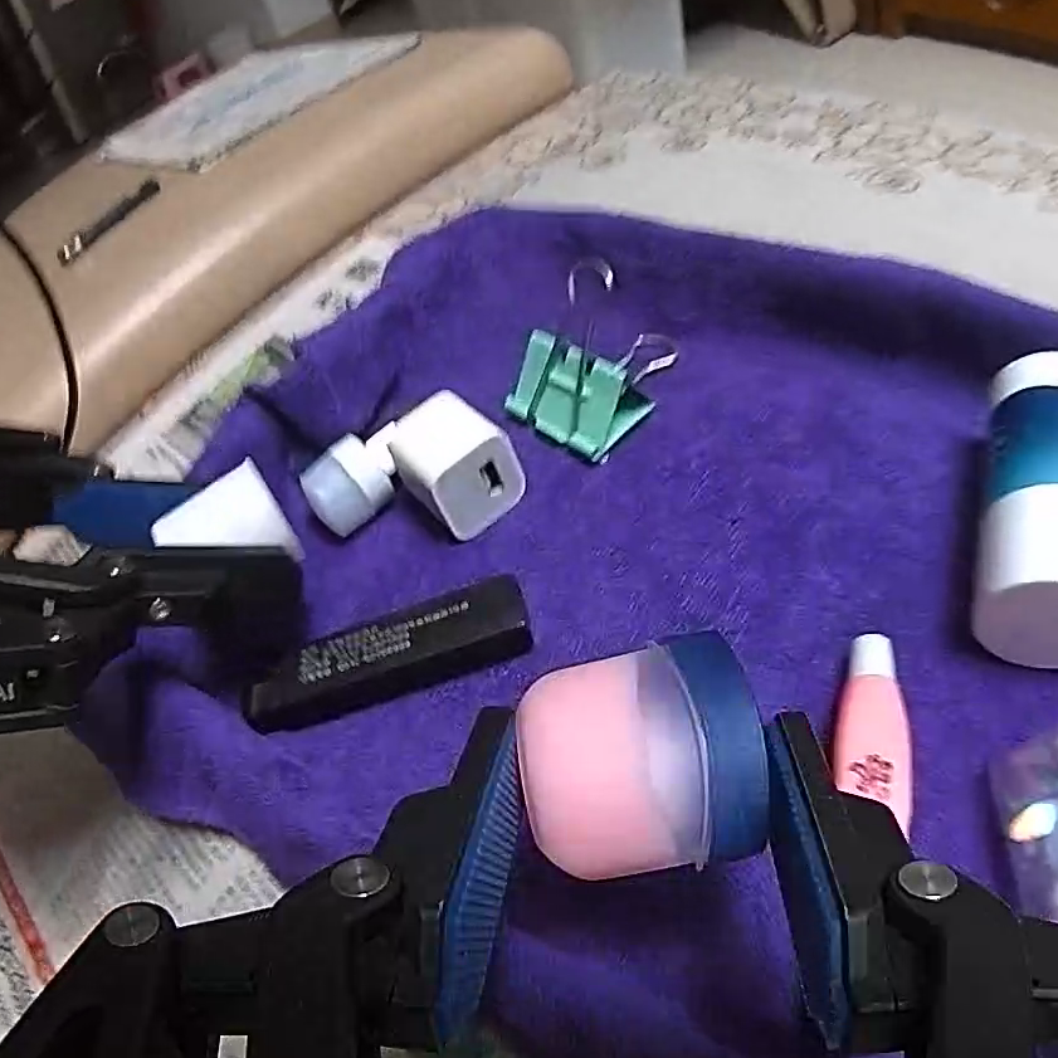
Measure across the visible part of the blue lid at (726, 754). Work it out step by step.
True size ≈ 3.5 cm
Edge pixels: (697, 631), (750, 854)
Size in the image = √((750 - 697)² + (854 - 631)²) = 229 px
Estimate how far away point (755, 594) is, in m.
0.190
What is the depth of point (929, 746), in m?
0.158
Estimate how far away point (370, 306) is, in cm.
24.7
